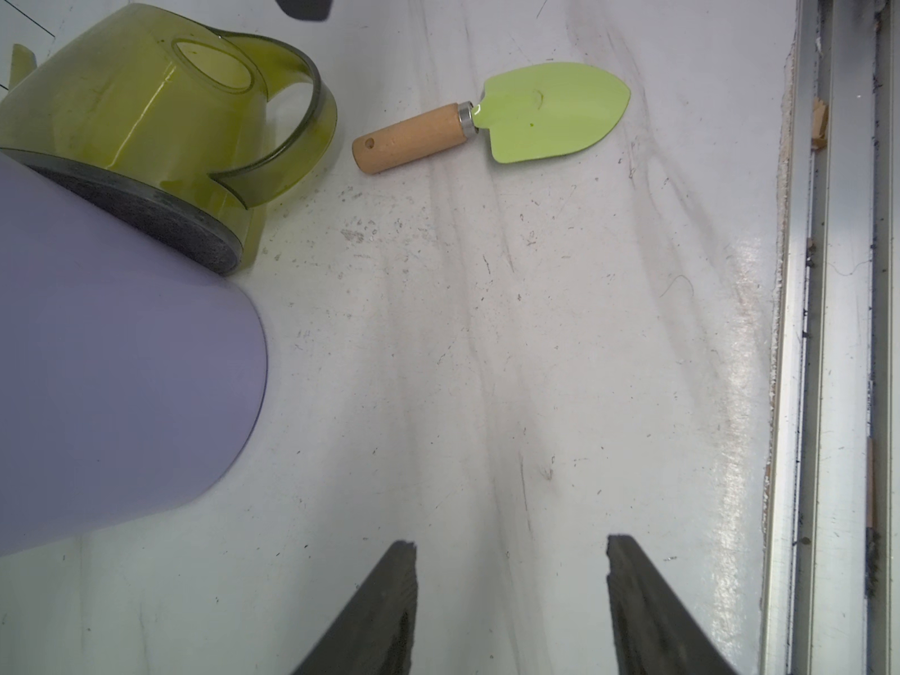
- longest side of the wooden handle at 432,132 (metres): 0.074
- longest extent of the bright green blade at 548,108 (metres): 0.100
